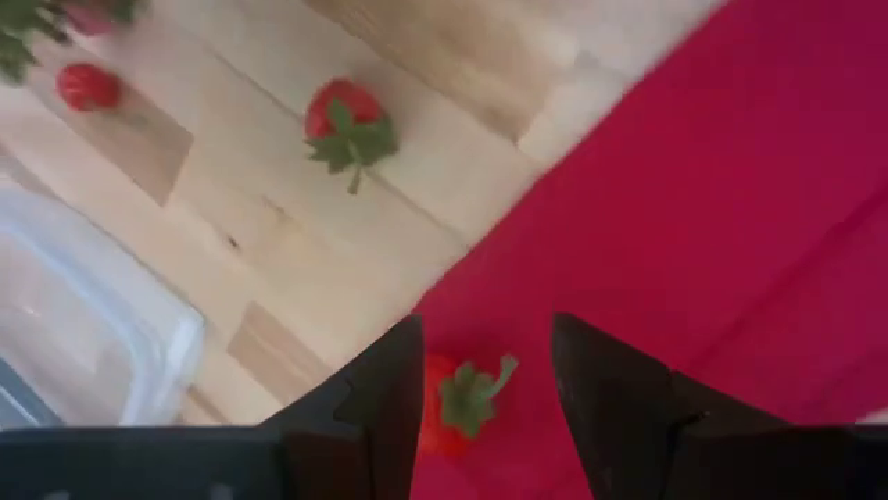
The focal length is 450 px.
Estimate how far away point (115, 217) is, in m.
0.263
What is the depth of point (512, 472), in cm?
19.0
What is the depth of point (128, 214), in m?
0.259
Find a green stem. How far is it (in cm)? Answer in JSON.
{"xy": [507, 361], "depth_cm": 18.6}
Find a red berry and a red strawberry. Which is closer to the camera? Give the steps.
Red berry: at (90, 92), depth ~ 23.8 cm
Red strawberry: at (461, 388), depth ~ 17.8 cm
Compare the depths: 17.8 < 23.8
Closer to the camera: red strawberry
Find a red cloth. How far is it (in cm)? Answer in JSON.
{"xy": [698, 235], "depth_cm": 15.9}
